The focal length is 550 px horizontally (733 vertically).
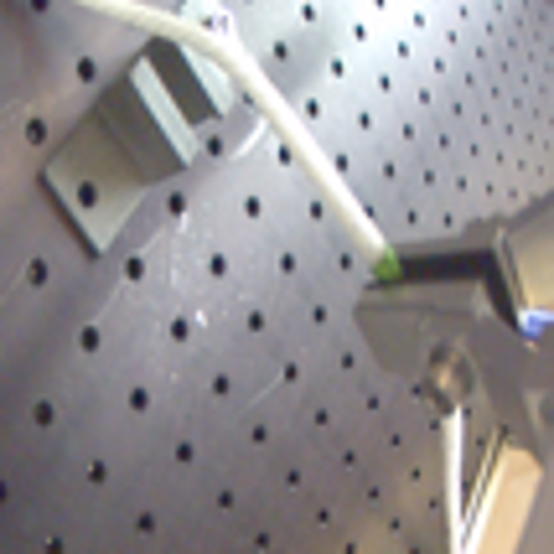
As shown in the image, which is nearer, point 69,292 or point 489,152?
point 69,292

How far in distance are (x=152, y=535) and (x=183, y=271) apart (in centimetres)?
7.5

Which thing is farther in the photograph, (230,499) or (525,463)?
(525,463)

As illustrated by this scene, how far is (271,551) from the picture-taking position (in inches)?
8.79

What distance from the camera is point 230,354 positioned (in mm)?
212

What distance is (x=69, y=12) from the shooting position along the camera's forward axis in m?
0.172

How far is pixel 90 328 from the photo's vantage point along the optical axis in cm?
18.1

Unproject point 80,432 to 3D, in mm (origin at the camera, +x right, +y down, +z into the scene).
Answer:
(-67, 39, 173)

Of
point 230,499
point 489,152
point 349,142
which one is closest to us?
point 230,499

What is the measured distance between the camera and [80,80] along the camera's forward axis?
176mm

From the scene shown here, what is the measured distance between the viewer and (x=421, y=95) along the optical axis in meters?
0.302

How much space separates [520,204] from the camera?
14.61 inches

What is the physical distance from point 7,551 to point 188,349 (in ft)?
0.282

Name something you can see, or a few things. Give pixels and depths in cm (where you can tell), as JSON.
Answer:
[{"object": "fixture", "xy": [147, 111], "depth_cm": 16.3}, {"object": "cable", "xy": [318, 183]}]

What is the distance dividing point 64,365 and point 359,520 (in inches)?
6.21

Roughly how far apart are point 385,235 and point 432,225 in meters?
0.042

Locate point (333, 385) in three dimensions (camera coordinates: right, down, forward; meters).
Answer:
(0.026, 0.037, 0.247)

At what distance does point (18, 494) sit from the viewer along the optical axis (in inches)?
6.25
